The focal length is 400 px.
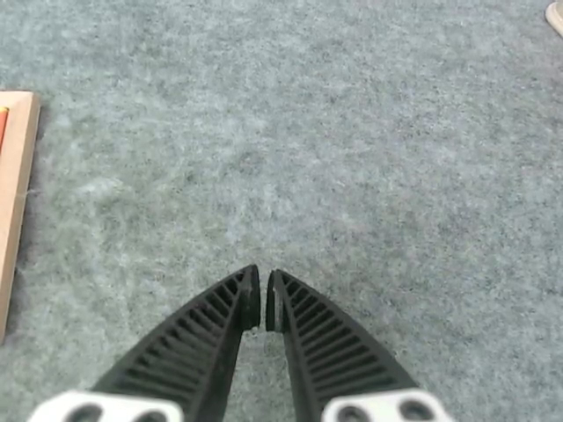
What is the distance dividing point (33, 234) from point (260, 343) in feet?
0.352

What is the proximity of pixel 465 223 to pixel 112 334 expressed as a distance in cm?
17.0

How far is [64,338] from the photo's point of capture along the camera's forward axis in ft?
0.513

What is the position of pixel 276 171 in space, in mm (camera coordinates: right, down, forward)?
(0, -17, 200)

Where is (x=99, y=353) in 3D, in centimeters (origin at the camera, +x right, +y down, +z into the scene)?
(-6.9, 5.7, 15.6)

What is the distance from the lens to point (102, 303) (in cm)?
16.4

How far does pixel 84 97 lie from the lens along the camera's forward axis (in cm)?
20.4

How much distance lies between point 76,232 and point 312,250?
0.342 ft

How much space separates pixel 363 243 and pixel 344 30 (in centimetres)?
13.9

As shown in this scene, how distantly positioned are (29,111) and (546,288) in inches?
10.14

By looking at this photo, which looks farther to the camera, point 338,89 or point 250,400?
point 338,89

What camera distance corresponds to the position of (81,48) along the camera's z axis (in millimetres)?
216

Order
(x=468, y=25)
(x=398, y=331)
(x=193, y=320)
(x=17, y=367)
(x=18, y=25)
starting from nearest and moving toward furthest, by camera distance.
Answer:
(x=193, y=320) < (x=17, y=367) < (x=398, y=331) < (x=18, y=25) < (x=468, y=25)

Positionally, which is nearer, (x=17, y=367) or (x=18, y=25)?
(x=17, y=367)

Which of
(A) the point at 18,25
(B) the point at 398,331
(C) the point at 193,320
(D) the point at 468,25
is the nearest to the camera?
(C) the point at 193,320

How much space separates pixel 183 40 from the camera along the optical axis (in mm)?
228

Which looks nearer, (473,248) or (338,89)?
(473,248)

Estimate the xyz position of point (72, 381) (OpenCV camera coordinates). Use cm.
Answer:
(-7.7, 6.6, 15.1)

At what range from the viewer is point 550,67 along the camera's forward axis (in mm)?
255

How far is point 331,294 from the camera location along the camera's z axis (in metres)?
0.178

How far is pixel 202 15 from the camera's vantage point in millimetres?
238

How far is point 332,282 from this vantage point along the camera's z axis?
179 millimetres

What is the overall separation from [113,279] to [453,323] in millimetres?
148
